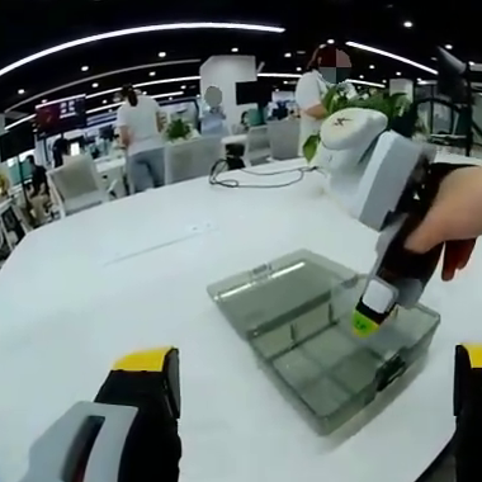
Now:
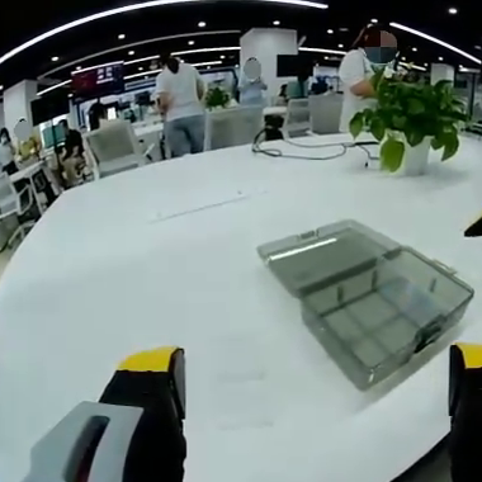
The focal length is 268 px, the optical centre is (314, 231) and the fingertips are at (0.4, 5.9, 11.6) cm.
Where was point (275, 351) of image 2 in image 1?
[229, 399]
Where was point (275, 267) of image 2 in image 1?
[226, 307]
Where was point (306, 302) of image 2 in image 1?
[255, 345]
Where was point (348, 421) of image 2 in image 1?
[311, 470]
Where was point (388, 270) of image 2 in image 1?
[345, 301]
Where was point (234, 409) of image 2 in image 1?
[191, 461]
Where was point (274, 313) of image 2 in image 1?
[227, 358]
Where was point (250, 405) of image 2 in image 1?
[207, 457]
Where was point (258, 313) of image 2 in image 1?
[210, 358]
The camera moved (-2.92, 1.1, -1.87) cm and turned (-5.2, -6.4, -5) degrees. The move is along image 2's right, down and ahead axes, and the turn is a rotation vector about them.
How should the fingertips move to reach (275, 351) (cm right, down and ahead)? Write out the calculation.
Match in image 1: (229, 399)
Lens distortion: too large to triangulate
Depth by eye ~ 24.6 cm
Right of the camera ~ -3.9 cm
Down from the camera ~ 12.0 cm
Offset = (right, down, depth) - fingertips = (-3.9, 12.0, 24.6) - (0.4, 5.9, 11.6) = (-4.3, 6.1, 13.0) cm
Between the fingers? no
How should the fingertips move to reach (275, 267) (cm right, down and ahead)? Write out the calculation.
Match in image 1: (226, 307)
Lens distortion: too large to triangulate
Depth by eye ~ 32.2 cm
Right of the camera = (x - centre x) * depth / focal length = (275 - 314) * 32.2 / 268 = -4.7 cm
Down from the camera = (y - centre y) * depth / focal length = (267 - 231) * 32.2 / 268 = 4.3 cm
Offset = (right, down, depth) - fingertips = (-4.7, 4.3, 32.2) - (0.4, 5.9, 11.6) = (-5.1, -1.6, 20.6) cm
Between the fingers? no
